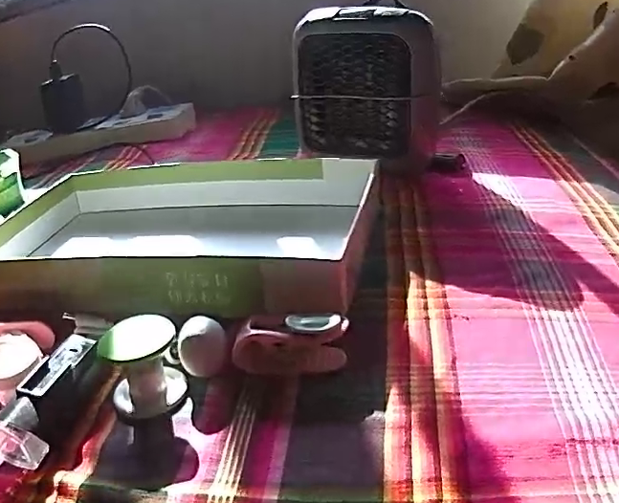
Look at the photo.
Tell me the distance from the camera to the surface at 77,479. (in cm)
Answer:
~19.8 cm.
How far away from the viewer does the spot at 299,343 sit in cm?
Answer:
~24.1 cm.
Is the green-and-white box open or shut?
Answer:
The box is open.
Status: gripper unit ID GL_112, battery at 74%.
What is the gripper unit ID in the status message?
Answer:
GL_112
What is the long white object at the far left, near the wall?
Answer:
A power strip
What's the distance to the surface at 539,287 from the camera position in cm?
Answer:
~30.1 cm.
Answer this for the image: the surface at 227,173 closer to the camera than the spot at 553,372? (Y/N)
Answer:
N.
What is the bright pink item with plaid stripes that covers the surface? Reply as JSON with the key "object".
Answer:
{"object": "cloth"}
